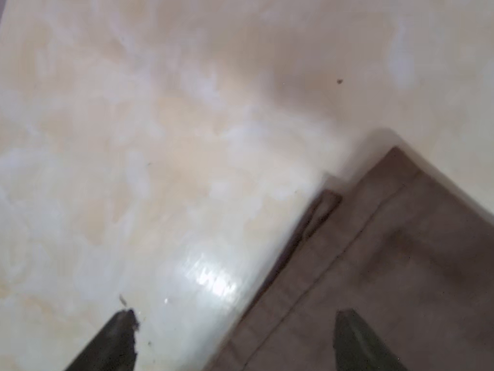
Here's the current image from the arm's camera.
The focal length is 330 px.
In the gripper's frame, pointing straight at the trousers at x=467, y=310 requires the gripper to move down.
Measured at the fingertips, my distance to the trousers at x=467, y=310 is 11.5 centimeters.
